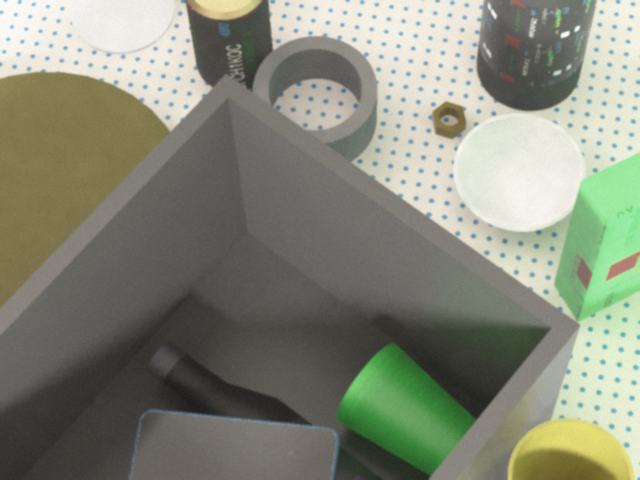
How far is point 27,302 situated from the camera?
1079 millimetres

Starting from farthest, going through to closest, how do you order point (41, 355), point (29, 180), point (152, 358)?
point (29, 180)
point (152, 358)
point (41, 355)

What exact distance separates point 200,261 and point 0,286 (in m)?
0.166

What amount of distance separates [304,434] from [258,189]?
0.188 m

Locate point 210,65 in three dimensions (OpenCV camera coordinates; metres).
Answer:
(-0.090, -0.143, 1.360)

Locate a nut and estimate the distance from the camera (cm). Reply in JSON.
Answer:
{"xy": [449, 111], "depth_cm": 137.6}

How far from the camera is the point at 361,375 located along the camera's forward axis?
1.208 metres

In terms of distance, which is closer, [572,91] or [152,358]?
[152,358]

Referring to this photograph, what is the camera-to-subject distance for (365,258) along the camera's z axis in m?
1.199

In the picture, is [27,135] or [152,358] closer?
[152,358]

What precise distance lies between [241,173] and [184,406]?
18.7 centimetres

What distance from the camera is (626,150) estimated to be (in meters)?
1.364

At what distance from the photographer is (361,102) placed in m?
1.334

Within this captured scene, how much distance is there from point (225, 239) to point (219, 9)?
17.9cm

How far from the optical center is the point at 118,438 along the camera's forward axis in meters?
1.266

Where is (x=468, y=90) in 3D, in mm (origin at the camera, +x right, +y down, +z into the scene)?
(125, -125, 1392)

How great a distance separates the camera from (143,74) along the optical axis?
140.6 centimetres

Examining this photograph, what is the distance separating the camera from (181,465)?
1192mm
